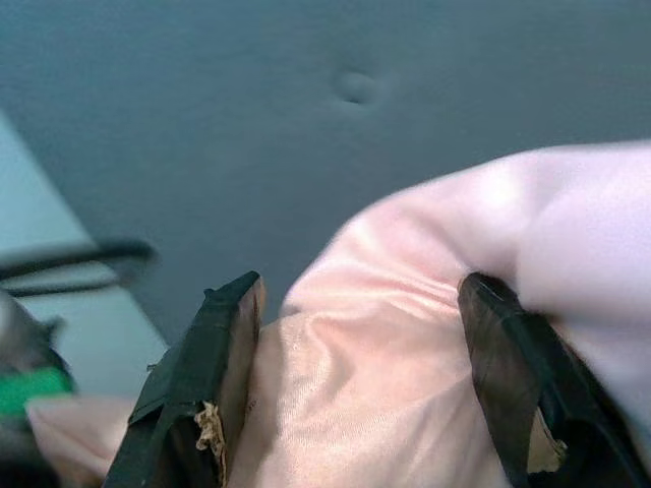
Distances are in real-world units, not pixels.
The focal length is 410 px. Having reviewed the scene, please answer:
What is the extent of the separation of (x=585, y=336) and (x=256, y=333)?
2.59 inches

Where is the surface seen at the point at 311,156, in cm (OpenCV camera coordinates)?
(-1.1, -6.6, 31.8)

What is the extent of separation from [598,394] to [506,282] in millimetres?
31

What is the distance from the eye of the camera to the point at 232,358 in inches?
2.95

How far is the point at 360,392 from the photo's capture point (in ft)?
0.286

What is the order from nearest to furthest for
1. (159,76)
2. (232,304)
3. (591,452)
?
(591,452)
(232,304)
(159,76)

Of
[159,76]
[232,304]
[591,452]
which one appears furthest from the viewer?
[159,76]

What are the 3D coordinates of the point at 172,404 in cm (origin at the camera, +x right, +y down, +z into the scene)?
(-2.4, 2.5, 6.4)

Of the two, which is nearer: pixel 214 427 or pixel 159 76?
pixel 214 427

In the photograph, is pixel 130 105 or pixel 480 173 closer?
pixel 480 173

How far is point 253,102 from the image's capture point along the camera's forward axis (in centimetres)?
30.0

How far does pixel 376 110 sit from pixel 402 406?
275 mm

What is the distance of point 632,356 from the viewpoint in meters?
0.065

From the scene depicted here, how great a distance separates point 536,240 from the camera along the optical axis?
0.080 meters

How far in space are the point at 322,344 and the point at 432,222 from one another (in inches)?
1.55

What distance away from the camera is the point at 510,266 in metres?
0.089

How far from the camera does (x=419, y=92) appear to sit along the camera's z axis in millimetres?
325

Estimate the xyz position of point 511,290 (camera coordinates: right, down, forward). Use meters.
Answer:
(0.041, 0.011, 0.092)

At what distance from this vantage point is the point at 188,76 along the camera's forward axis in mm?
286

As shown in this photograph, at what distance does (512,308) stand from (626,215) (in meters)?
0.027

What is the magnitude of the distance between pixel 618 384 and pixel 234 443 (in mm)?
64

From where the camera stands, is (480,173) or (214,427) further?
(480,173)

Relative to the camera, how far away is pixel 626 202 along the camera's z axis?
6.4 centimetres
